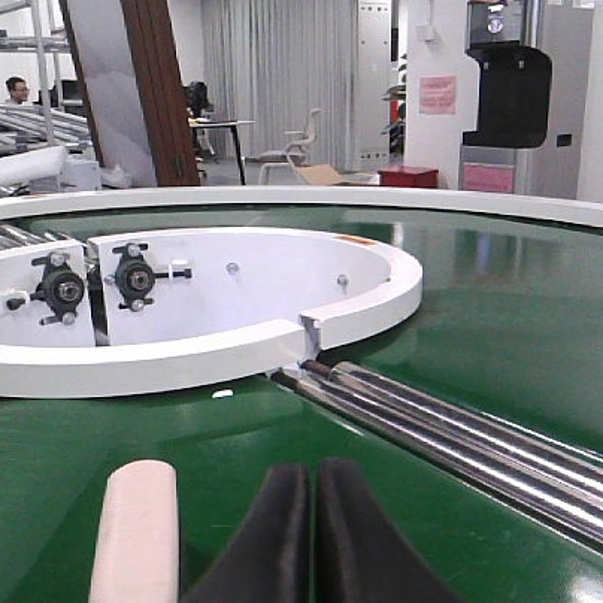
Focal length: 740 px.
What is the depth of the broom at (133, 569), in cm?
34.8
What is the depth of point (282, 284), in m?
1.142
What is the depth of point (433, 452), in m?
0.535
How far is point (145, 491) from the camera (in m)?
0.383
